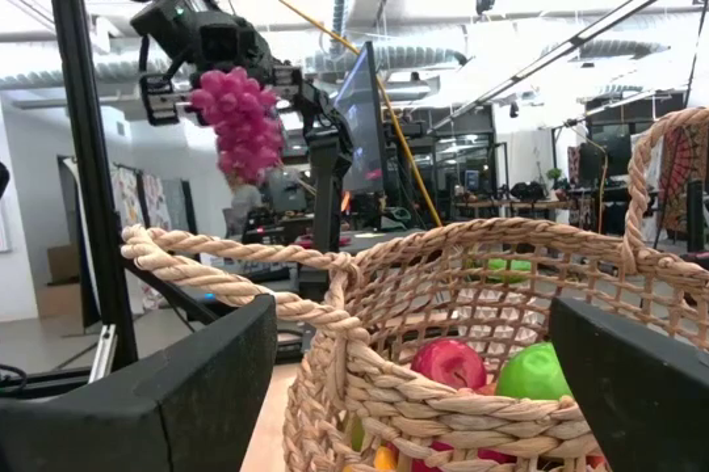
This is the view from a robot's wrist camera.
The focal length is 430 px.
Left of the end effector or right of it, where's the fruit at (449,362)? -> right
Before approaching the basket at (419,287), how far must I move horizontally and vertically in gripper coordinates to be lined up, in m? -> right 0.028 metres, then down 0.141 metres
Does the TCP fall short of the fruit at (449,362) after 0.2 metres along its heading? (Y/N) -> Y
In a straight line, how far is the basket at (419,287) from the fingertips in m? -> 0.323 metres
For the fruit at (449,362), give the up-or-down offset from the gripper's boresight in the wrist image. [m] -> down 0.203 metres
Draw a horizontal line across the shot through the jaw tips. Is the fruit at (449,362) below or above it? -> below
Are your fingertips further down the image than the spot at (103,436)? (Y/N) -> N
